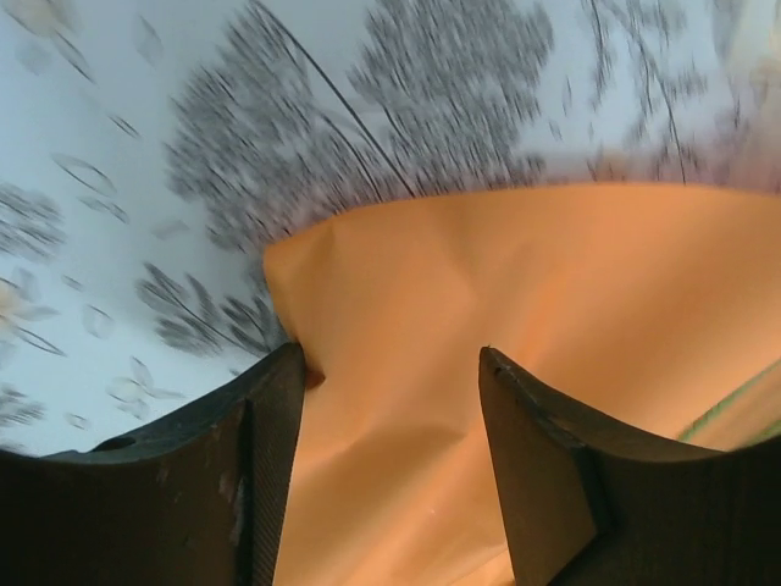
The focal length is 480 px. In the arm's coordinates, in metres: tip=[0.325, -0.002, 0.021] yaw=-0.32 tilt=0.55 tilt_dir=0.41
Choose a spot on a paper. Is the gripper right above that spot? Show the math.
Paper: at (549, 281)
Going straight down, the gripper lands at: (374, 333)
Offset right in the picture ≈ 0.071 m
Offset up in the picture ≈ 0.004 m
Picture right, in the arm's axes = (cos(yaw), sin(yaw)) = (cos(-0.32), sin(-0.32)) = (0.949, -0.315)
Picture up, in the arm's axes = (-sin(yaw), cos(yaw)) = (0.315, 0.949)
Move = offset right × picture right + offset up × picture up = 0.071 × (0.949, -0.315) + 0.004 × (0.315, 0.949) = (0.069, -0.019) m
Goal = tip + move = (0.325, -0.002) + (0.069, -0.019) = (0.394, -0.021) m
Distance to move = √(0.069² + (-0.019)²) = 0.072 m
Lined up (within 0.02 m)? 0.072 ≥ 0.02, so no
